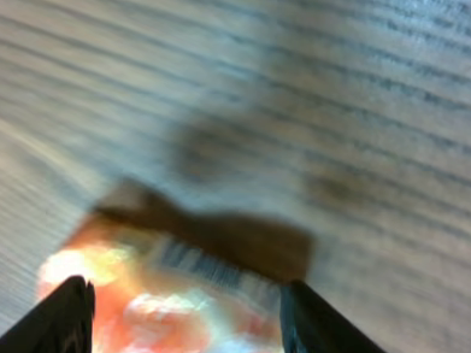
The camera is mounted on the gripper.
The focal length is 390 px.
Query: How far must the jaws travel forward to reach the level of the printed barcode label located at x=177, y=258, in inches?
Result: 1.1 inches along the approach axis.
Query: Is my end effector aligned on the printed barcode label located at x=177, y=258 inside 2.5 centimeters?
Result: Yes
